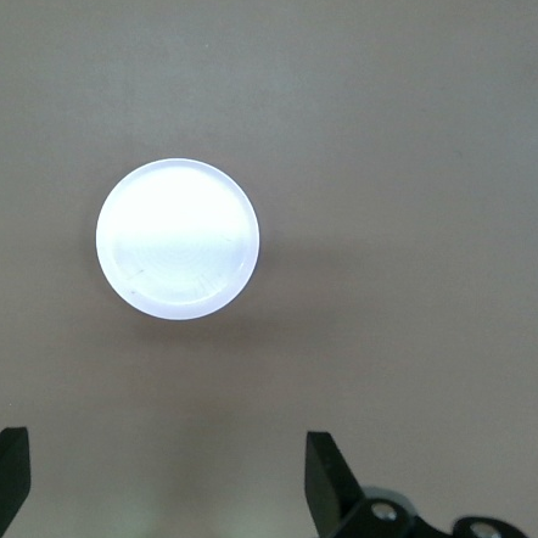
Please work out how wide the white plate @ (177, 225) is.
184 mm
